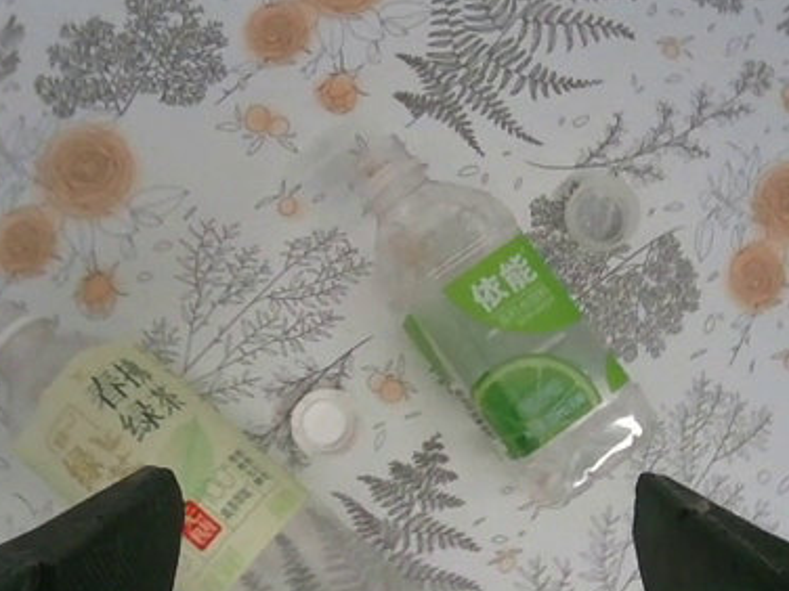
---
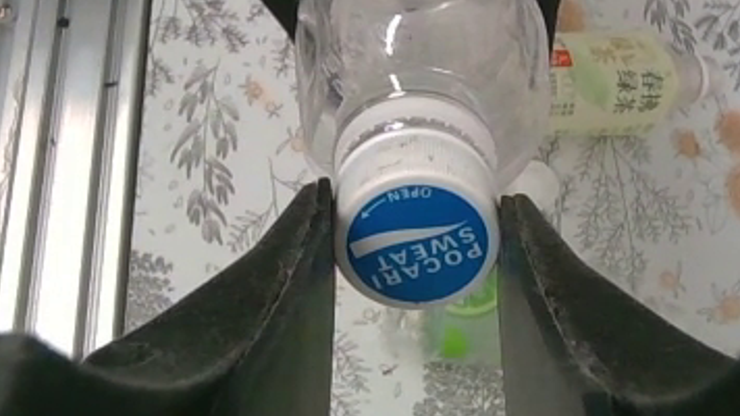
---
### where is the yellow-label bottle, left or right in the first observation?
left

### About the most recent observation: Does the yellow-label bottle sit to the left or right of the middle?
right

